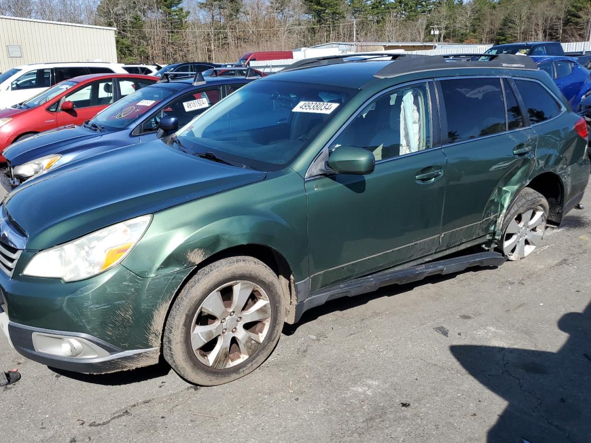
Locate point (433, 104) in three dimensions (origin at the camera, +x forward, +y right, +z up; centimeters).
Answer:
(387, 102, 86)

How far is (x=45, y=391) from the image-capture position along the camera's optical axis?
121 inches

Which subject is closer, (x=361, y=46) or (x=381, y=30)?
(x=361, y=46)

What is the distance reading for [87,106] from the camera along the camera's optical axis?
960 cm

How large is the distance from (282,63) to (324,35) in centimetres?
3892

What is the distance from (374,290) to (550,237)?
9.62 feet

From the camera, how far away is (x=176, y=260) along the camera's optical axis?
2.73m

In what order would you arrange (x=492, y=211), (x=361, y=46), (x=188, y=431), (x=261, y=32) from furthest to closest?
1. (x=261, y=32)
2. (x=361, y=46)
3. (x=492, y=211)
4. (x=188, y=431)

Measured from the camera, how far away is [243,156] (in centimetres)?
350

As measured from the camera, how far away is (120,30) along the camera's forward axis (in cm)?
5836

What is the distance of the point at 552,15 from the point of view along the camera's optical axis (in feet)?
229

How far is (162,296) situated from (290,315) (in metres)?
0.96

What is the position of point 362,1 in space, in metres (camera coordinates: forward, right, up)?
(79.01, 10.15, 33.12)

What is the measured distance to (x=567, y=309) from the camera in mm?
4104

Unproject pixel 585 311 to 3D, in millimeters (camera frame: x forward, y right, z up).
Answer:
(4070, 2234, -692)

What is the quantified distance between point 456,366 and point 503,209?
1690mm

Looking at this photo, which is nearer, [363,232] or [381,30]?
[363,232]

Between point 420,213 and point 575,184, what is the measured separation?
7.44 ft

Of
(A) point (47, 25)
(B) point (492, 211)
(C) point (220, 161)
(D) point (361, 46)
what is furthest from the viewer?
(D) point (361, 46)

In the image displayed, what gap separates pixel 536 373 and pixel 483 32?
8333 cm

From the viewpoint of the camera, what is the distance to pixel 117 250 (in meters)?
2.66

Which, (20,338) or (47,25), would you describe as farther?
(47,25)

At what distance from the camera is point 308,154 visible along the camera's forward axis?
3276 millimetres
